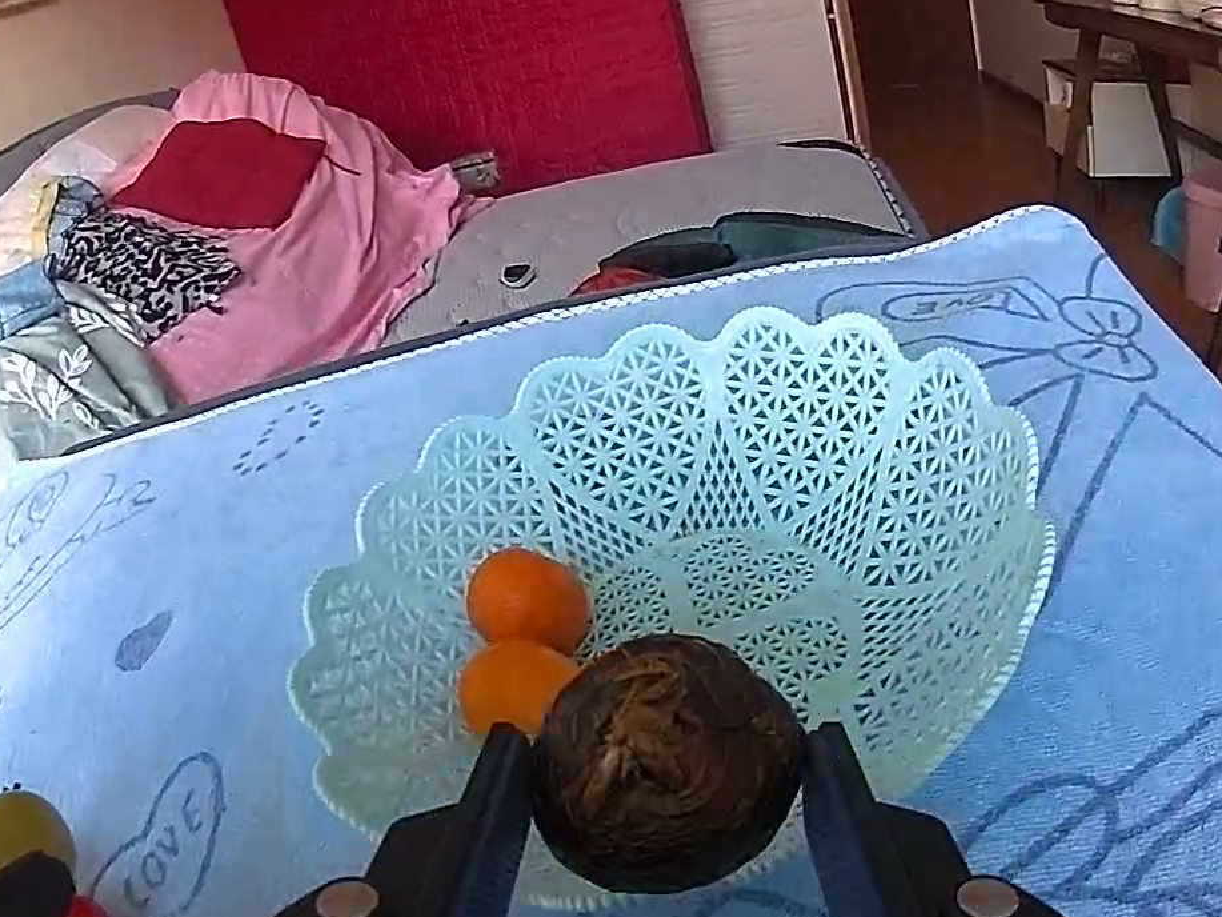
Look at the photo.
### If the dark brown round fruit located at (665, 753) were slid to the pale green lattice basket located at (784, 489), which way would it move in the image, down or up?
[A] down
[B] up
[B]

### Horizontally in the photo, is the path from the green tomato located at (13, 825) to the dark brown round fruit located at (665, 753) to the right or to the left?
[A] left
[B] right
[B]

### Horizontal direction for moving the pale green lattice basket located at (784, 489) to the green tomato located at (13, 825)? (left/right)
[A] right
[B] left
[B]

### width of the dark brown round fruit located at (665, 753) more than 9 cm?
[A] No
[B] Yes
[A]

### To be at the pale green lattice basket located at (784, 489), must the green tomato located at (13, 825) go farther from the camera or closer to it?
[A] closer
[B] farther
[B]

